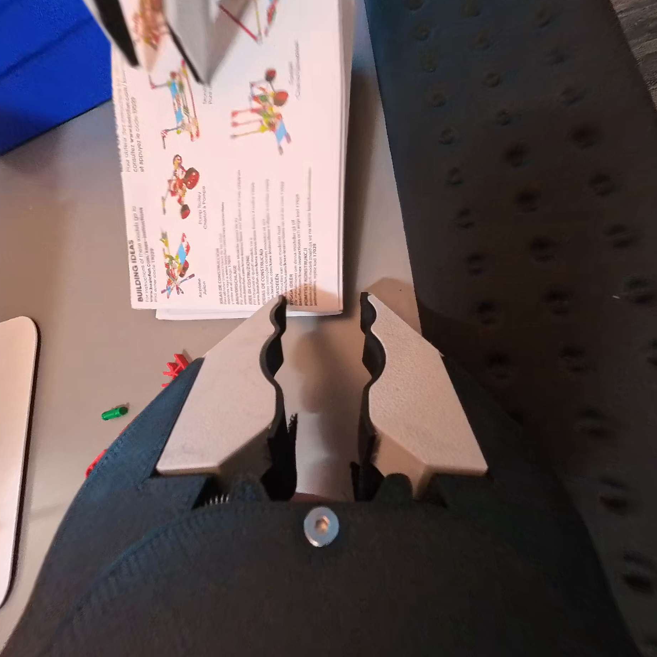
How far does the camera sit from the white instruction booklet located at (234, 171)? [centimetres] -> Approx. 15.2 cm
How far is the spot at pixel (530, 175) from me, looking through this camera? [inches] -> Approx. 4.7 in
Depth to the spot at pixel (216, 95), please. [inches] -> Approx. 5.9 in
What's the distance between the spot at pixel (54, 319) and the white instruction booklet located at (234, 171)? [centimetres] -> Approx. 21.8 cm
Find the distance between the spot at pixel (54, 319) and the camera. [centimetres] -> Approx. 24.1 cm
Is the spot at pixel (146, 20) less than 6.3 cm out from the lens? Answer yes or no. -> No
